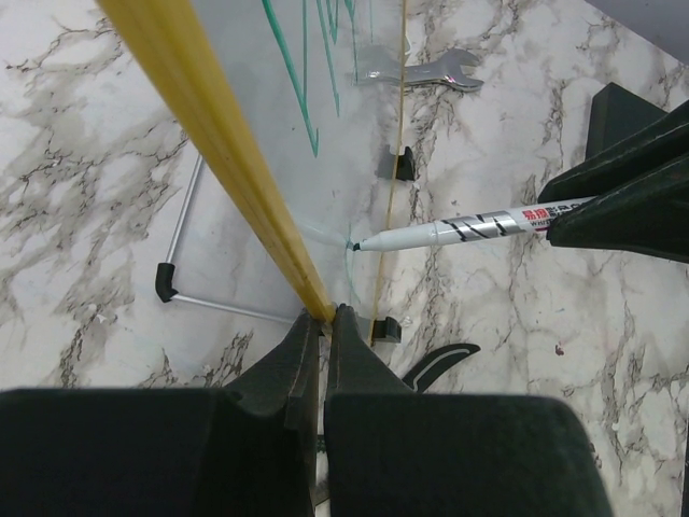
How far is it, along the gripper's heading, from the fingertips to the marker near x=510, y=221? Estimated 3.0 cm.
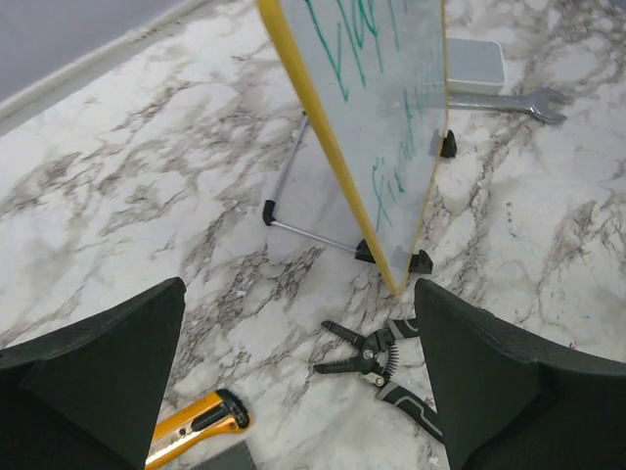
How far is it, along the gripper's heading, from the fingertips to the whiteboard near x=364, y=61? Estimated 10.1 cm.
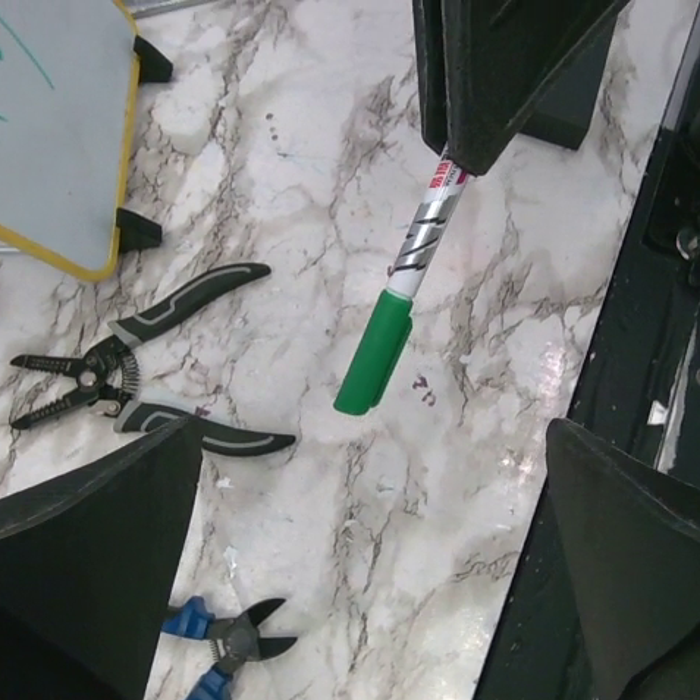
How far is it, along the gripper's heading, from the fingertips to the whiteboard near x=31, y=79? Estimated 24.2 cm.
